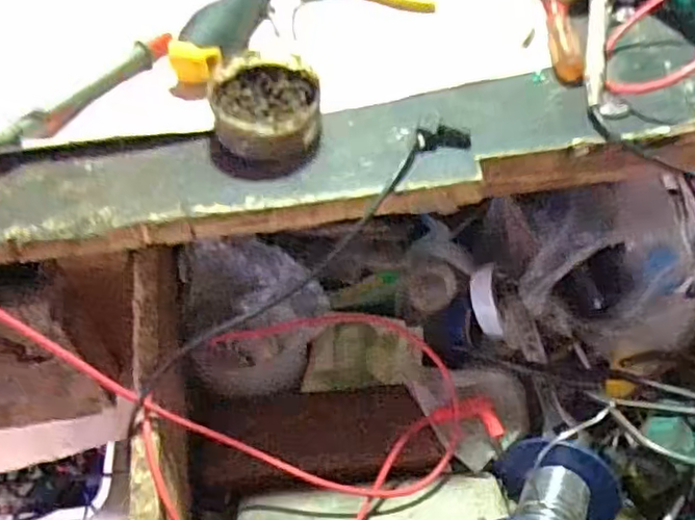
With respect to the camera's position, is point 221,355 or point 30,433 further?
point 30,433

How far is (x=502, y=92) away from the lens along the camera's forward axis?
1.168ft

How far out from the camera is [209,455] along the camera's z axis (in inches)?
15.65

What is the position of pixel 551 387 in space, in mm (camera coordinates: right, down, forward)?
(132, 83, 428)

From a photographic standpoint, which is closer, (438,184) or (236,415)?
(438,184)

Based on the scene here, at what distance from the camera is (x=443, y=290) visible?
1.502 ft

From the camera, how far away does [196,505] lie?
15.46 inches

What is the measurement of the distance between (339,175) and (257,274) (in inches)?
4.48

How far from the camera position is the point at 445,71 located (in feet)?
1.194

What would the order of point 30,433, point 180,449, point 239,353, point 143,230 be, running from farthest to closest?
point 30,433, point 239,353, point 180,449, point 143,230

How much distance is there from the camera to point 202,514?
392mm

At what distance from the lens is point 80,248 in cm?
30.4

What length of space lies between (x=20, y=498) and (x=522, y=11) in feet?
2.396

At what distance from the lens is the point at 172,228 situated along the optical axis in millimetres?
305

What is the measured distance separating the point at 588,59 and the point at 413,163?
0.121 meters

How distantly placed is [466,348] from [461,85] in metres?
0.171

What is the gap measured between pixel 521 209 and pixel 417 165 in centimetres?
17.4

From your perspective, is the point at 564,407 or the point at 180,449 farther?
the point at 564,407

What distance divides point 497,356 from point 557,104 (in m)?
0.168

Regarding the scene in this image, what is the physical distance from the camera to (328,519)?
1.184ft

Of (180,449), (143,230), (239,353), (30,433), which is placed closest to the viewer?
(143,230)

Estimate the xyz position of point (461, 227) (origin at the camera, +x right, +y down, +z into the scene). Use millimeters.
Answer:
(79, -23, 456)

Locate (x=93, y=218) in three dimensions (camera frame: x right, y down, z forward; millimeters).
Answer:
(-116, -19, 302)
